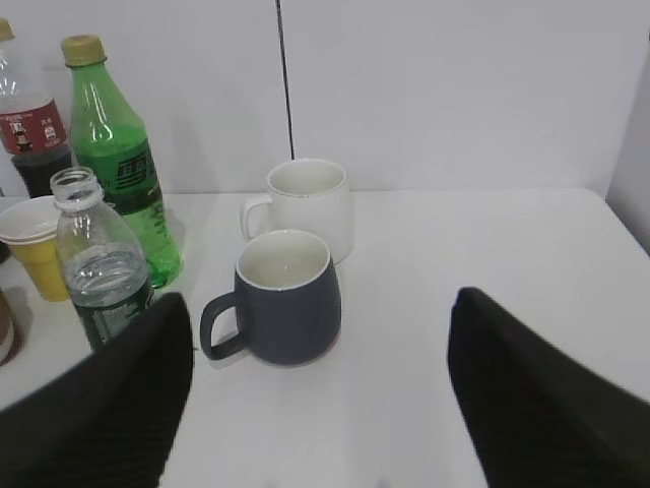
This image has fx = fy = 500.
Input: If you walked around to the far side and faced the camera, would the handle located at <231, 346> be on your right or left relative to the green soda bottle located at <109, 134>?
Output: left
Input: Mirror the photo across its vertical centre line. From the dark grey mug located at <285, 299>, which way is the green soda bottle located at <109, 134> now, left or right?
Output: right
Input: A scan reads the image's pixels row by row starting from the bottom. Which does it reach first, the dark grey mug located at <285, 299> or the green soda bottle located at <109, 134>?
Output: the dark grey mug
